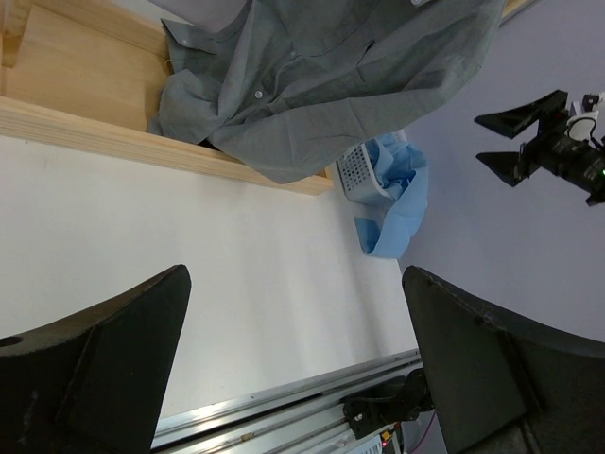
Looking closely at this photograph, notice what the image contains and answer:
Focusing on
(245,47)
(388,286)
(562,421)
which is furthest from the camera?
(388,286)

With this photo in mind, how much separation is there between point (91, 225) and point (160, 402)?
0.403 meters

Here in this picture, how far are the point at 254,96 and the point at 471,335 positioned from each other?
55.1 cm

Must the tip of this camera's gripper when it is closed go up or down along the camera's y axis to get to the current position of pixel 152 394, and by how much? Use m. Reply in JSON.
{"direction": "down", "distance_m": 0.031}

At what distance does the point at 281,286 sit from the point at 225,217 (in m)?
0.151

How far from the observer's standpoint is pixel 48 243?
0.413 metres

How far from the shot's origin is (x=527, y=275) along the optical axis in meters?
0.818

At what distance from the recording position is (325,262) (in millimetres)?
744

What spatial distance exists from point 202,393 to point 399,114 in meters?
0.415

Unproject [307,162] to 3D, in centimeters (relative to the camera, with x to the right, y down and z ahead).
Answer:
(0.5, -9.1, 49.5)

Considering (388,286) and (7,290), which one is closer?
(7,290)

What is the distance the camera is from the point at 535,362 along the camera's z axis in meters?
0.068

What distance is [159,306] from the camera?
0.118m

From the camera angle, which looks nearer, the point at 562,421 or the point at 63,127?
the point at 562,421

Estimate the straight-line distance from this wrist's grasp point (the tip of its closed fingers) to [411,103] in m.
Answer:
0.302

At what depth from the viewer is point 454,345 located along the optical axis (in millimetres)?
104

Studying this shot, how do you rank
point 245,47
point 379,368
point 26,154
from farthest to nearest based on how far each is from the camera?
point 379,368 > point 245,47 > point 26,154

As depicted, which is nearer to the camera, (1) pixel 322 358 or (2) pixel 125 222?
(2) pixel 125 222

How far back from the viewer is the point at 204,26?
0.751m

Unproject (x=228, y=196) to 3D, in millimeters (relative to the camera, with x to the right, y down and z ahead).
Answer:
(-129, -58, 632)

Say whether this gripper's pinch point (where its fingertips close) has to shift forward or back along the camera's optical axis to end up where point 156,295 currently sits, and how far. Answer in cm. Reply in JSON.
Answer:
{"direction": "back", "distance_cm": 3.4}

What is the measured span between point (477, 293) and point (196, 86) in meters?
0.768

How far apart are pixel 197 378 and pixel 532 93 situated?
917 mm

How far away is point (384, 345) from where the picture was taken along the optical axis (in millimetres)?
776

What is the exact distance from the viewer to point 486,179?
89.7 cm

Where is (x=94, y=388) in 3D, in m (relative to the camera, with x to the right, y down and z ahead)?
(-0.047, 0.035, 0.081)

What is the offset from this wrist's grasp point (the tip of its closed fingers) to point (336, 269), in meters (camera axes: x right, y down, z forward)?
(0.068, 0.060, 0.612)
